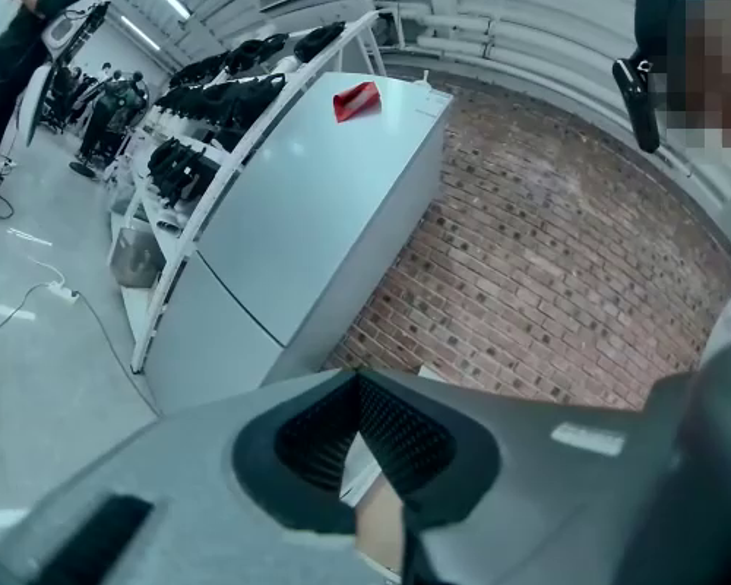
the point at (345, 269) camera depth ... 578 mm.
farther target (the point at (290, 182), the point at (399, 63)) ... The point at (399, 63).
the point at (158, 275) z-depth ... 950 mm.
